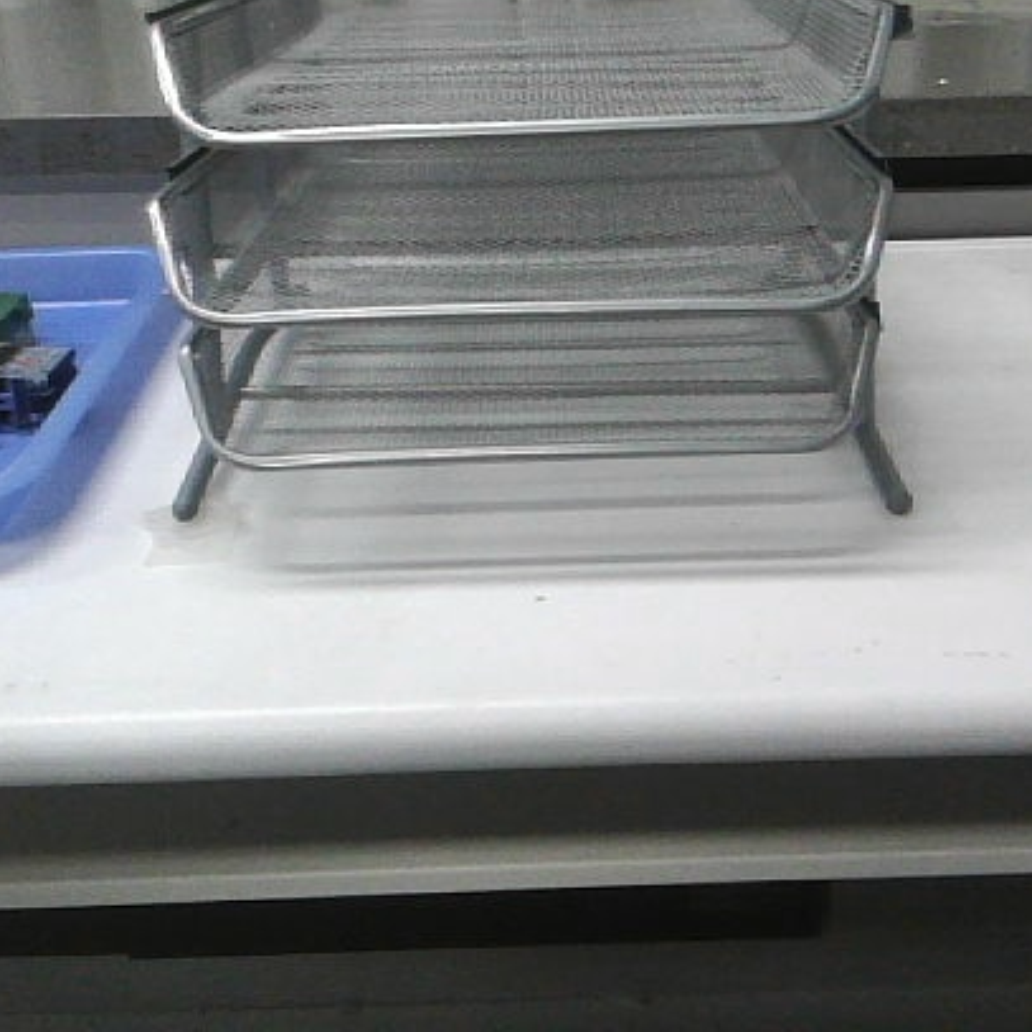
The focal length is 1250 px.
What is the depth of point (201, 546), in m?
0.483
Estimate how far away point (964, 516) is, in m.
0.498
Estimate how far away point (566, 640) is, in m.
0.426
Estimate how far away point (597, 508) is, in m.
0.512
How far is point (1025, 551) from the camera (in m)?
0.475
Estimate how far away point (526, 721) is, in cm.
39.0
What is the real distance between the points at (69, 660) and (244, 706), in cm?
7.0
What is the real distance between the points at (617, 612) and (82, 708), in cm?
17.8
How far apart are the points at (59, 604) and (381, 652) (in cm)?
12.6
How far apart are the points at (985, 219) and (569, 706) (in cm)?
56.8
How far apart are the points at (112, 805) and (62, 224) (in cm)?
40.9
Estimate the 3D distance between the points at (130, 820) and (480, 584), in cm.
24.9
